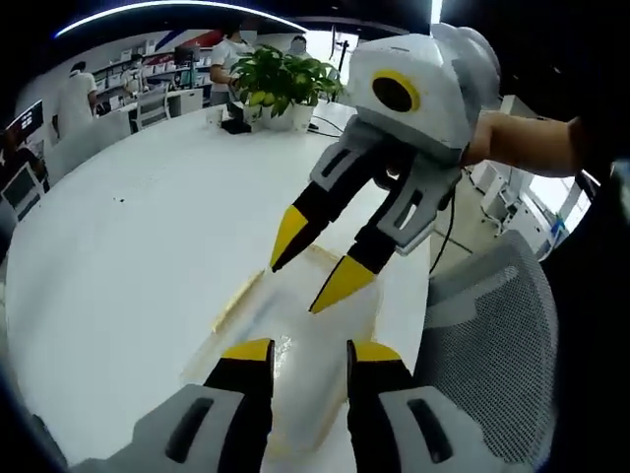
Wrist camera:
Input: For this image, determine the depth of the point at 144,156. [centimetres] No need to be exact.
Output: 43 cm.
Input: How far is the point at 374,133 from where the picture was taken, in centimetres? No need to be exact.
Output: 12 cm.
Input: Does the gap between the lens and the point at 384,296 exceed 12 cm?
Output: Yes.
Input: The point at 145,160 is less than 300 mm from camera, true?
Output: No.
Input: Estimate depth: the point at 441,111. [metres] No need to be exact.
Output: 0.07 m.
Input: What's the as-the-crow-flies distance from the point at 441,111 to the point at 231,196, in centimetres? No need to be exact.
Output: 35 cm.
